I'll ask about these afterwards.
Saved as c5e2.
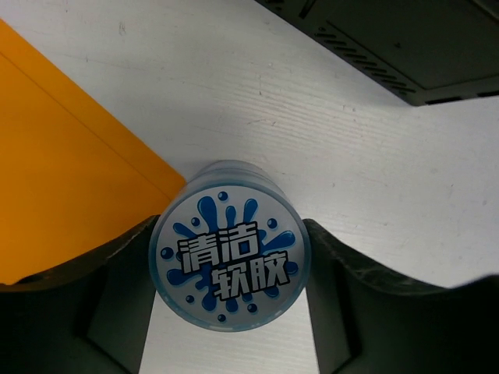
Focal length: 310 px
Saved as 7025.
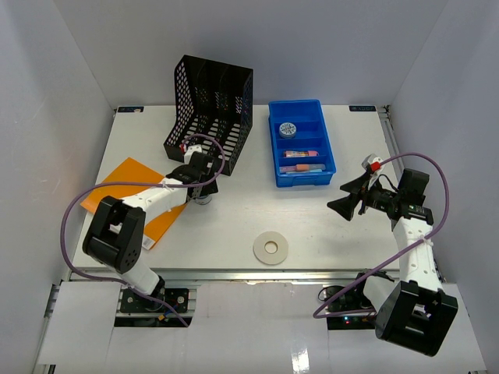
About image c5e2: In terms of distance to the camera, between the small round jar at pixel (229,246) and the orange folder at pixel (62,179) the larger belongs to the orange folder.
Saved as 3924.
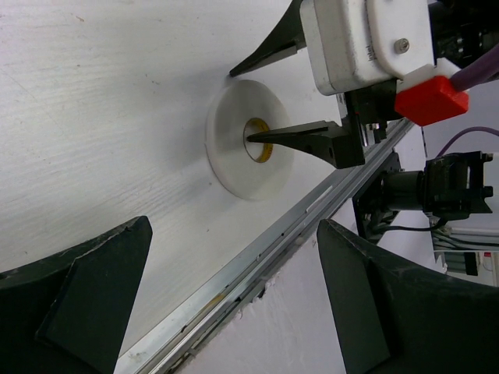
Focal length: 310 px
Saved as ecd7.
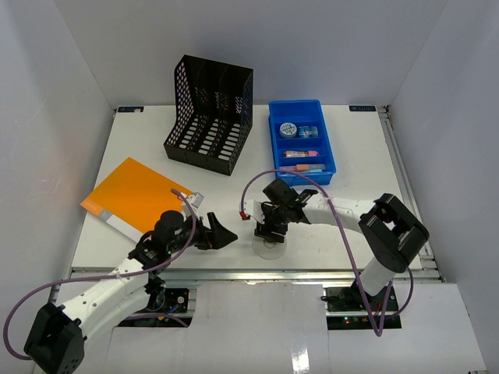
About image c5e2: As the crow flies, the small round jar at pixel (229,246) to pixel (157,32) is 12.6 cm.
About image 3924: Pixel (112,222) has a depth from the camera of 19.4 cm.
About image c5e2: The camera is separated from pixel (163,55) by 17.0 cm.
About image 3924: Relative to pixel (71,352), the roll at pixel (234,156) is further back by 18.3 cm.
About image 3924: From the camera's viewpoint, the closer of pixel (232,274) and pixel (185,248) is pixel (185,248).
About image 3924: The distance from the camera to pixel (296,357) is 32.8 cm.
